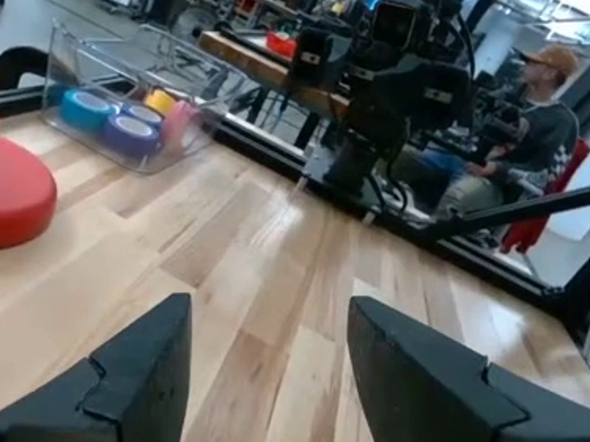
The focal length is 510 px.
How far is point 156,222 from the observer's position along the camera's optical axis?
46.9cm

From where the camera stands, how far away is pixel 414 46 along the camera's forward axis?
58.9 centimetres

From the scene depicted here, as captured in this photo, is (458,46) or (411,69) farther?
(458,46)

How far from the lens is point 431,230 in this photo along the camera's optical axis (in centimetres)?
77.1

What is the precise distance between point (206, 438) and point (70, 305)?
0.127m

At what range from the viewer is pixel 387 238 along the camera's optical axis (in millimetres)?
733

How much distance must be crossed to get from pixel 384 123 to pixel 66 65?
0.405 meters

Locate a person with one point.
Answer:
(531,115)

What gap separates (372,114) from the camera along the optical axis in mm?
702

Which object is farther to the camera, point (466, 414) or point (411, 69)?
point (411, 69)

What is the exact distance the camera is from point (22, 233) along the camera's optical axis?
0.348 m

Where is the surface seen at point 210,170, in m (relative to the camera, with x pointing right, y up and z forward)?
(-0.110, 0.064, 0.645)

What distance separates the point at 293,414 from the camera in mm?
339

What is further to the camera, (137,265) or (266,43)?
(266,43)

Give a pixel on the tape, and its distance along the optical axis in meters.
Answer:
(131, 136), 0.556 meters

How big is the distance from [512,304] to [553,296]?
89mm

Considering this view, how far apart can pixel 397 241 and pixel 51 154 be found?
46.9 cm

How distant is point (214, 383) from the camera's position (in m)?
0.329

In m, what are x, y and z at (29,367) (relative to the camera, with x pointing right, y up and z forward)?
(-0.150, -0.083, 0.267)
